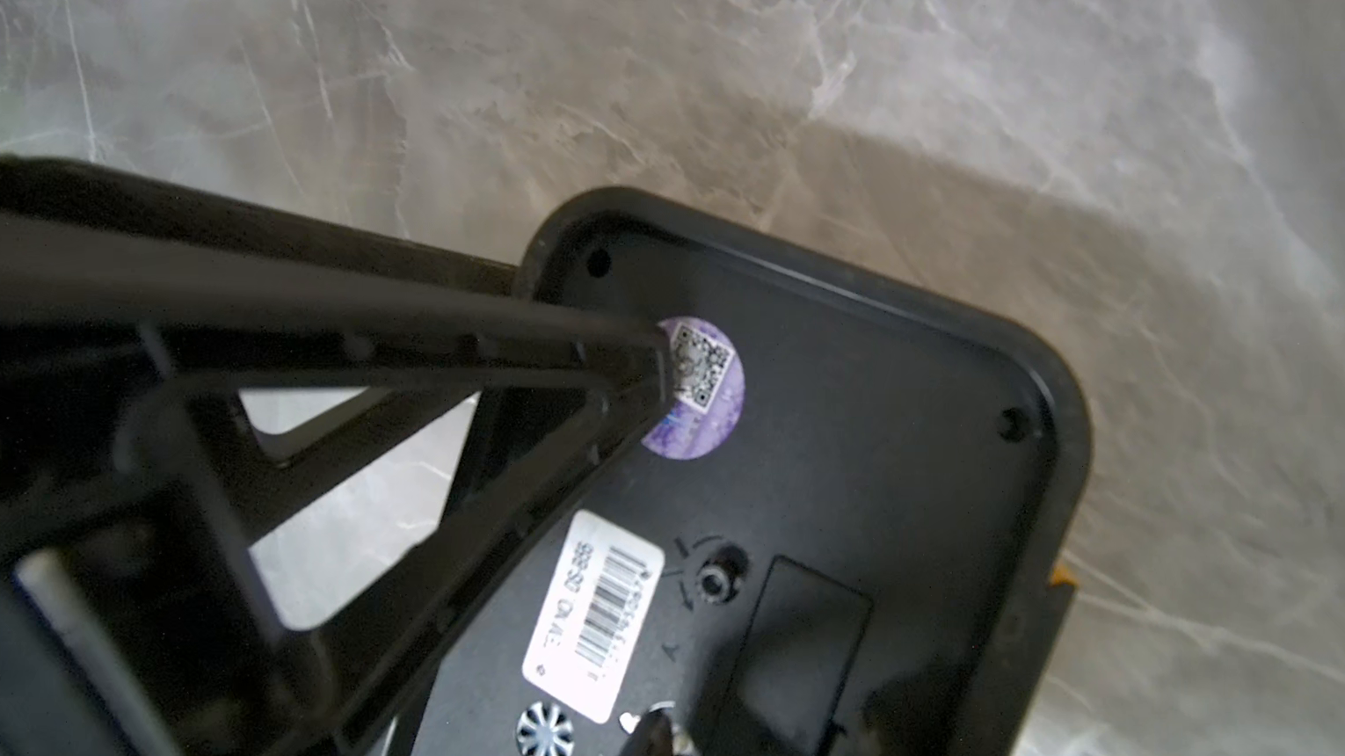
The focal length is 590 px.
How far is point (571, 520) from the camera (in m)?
0.109
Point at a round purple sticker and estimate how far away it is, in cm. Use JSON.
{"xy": [704, 411], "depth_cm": 10.3}
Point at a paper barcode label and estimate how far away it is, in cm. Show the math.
Position in the image: (611, 565)
Edges: (561, 702), (622, 529)
Size in pixels = √((622 − 561)² + (702 − 529)²) = 183 px
Physical size ≈ 3.2 cm
Depth = focal length × physical size ÷ size in pixels = 590 × 3.2 ÷ 183 = 10.3 cm
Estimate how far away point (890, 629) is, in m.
0.094
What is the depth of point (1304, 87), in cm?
11.4
